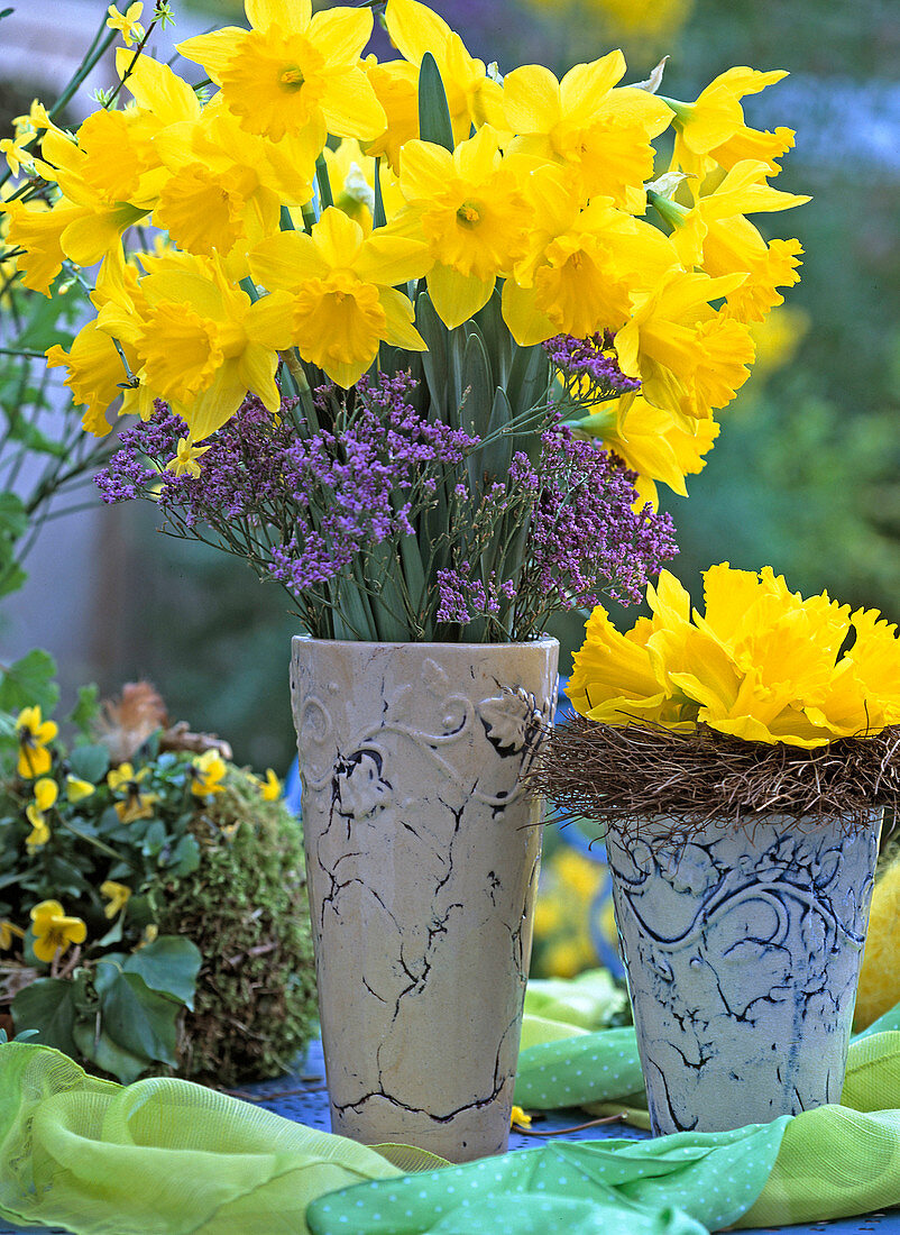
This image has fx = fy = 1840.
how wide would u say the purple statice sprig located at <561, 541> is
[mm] approximately 79 millimetres
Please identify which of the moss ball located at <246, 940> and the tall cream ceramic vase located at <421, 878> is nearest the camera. the tall cream ceramic vase
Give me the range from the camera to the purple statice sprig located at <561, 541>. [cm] approximately 87.1 centimetres
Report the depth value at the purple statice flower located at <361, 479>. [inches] approximately 32.3 inches
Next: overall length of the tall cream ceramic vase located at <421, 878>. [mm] approximately 235 millimetres
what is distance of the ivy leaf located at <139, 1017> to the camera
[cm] approximately 94.3 centimetres
